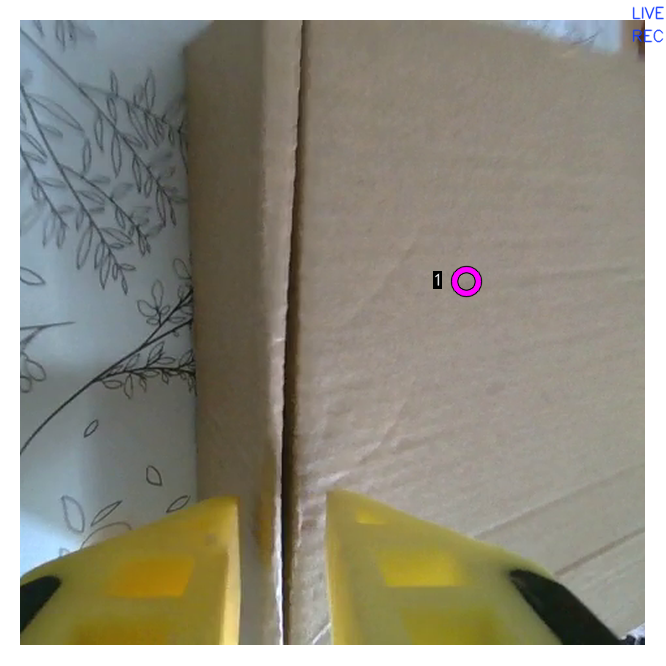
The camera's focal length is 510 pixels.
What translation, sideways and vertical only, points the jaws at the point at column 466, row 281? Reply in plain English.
Lining the jaws up with the point at column 466, row 281 requires a translation of 4.7 cm right and 2.8 cm up.
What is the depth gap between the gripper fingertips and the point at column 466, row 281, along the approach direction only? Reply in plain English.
Ignoring sideways offset, the point at column 466, row 281 is ahead of the fingertips along the approach axis by 5.2 cm.
